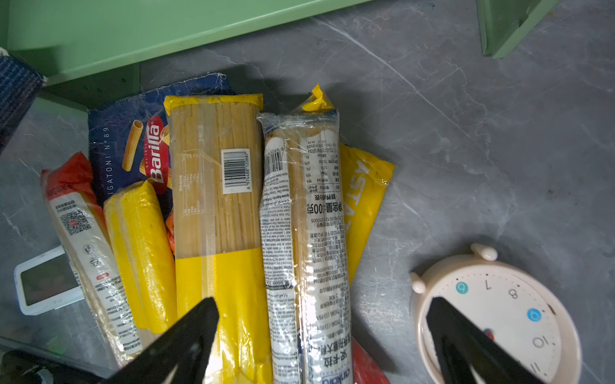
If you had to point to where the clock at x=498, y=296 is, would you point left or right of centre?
Right.

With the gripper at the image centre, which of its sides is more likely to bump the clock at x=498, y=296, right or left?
Right.

